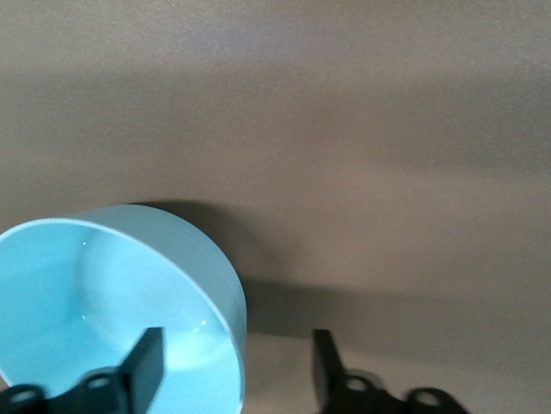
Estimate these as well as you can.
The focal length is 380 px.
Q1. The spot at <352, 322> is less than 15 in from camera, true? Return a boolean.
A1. true

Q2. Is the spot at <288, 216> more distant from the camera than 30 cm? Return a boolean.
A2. false

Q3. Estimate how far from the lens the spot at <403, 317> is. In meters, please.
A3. Estimated at 0.164 m.

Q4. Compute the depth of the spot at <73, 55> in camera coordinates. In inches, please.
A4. Looks like 5.9 in.

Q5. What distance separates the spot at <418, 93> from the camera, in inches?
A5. 5.2 in or so.

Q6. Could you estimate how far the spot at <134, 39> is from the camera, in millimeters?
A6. It's roughly 143 mm from the lens.

